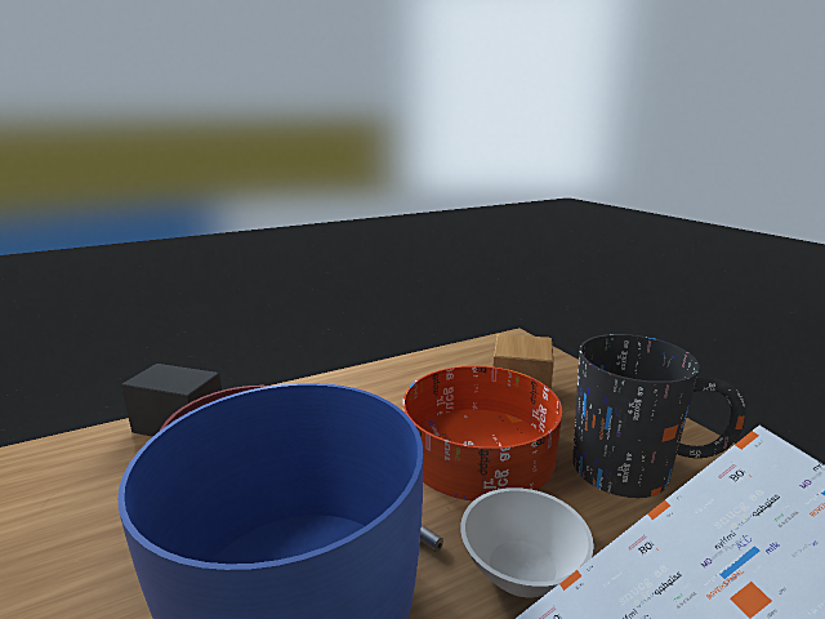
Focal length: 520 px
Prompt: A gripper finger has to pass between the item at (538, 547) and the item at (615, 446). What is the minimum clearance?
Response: 7 centimeters.

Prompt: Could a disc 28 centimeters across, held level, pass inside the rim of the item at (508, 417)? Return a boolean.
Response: False

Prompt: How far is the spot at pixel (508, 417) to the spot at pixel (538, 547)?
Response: 17 centimeters.

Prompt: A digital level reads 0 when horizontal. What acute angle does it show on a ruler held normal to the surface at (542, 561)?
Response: 90 degrees.

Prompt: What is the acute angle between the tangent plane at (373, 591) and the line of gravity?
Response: 2 degrees.

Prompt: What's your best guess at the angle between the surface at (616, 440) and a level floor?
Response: 87 degrees.

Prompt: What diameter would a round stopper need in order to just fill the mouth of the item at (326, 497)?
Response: 15 centimeters.

